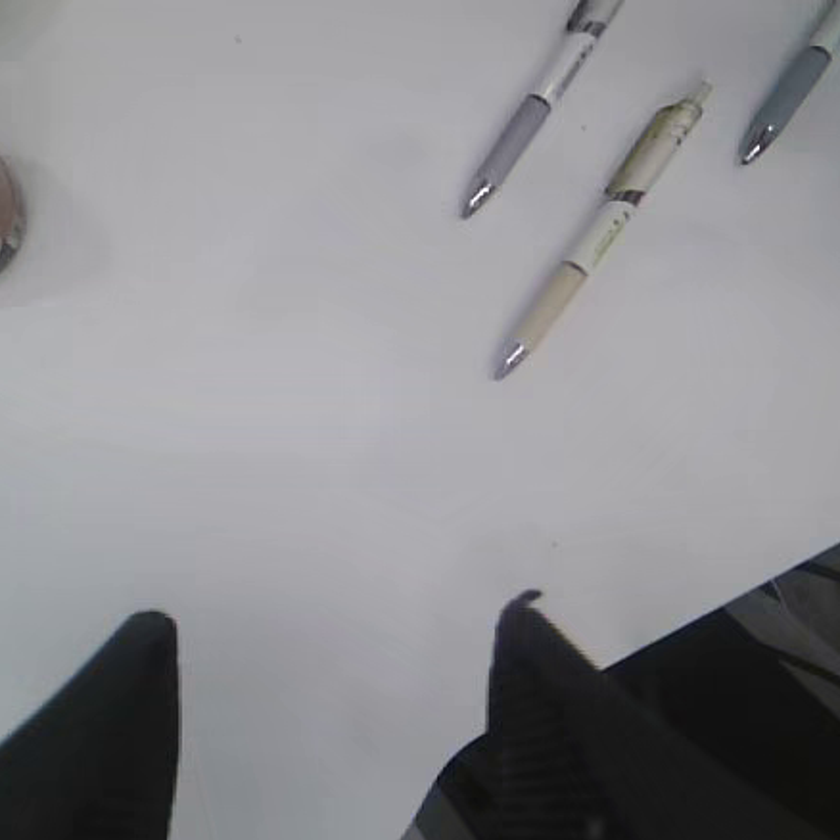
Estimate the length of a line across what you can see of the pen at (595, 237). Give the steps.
Real size ~ 14.7 cm
Edge pixels: (500, 378), (698, 86)
Size in pixels = sqrt((698 - 500)**2 + (378 - 86)**2) = 353 px
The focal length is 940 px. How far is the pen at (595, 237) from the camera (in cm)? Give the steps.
Depth = focal length * real size / size in pixels = 940 * 14.7 / 353 = 39.1 cm
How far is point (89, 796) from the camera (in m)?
0.081
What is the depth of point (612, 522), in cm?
38.6
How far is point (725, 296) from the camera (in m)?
0.392
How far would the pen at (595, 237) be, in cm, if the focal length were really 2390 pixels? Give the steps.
Depth = focal length * real size / size in pixels = 2390 * 14.7 / 353 = 99.5 cm
